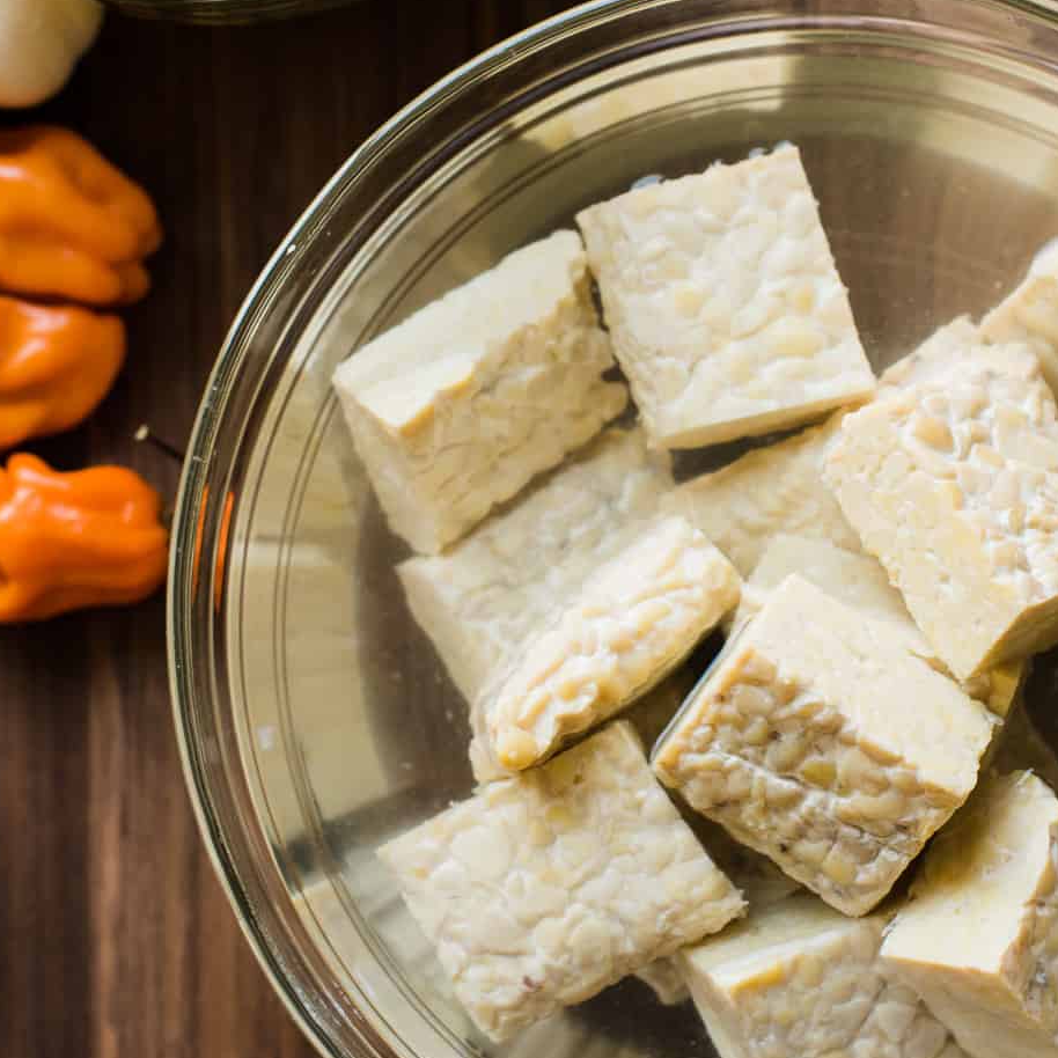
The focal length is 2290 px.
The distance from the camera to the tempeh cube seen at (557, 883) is 0.295 m.
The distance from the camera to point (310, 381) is 0.325 m.
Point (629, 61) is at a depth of 0.324 m.
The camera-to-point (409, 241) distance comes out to 0.327 m.
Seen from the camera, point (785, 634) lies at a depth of 0.287 m.
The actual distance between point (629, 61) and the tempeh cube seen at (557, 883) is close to 0.115 m.
